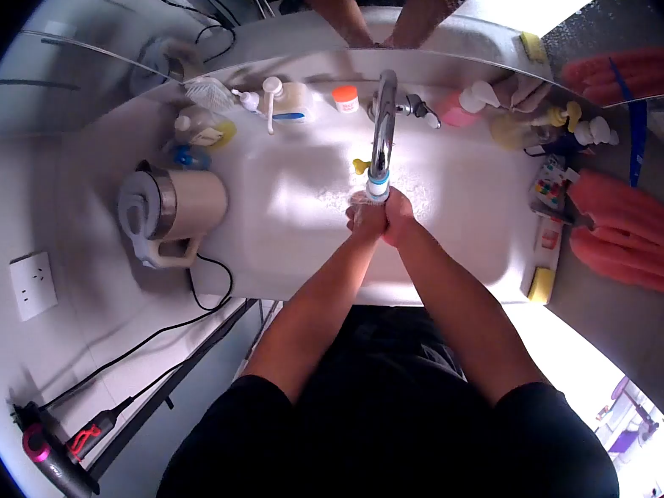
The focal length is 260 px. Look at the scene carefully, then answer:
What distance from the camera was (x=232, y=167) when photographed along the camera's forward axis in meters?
0.57

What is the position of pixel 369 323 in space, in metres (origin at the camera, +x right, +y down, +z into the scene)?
(0.077, 0.157, 0.528)

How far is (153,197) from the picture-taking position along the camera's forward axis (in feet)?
1.14

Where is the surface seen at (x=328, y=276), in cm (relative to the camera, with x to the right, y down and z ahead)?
(-0.6, 4.3, 40.5)

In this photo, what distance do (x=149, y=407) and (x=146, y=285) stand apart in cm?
27.5

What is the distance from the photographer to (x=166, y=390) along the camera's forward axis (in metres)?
0.46

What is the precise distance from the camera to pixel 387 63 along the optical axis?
38.0cm

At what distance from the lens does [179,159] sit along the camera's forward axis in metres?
0.47

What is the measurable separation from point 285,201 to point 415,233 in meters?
0.37

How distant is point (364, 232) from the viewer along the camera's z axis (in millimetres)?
479

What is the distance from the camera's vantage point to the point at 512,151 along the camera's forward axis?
0.47 metres

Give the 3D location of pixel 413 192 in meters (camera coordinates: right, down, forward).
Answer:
(0.216, -0.153, 0.657)

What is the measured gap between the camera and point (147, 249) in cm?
36.7

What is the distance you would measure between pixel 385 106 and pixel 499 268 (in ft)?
1.62

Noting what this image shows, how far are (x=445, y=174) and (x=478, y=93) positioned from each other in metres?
0.30

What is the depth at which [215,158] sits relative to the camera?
0.56 metres
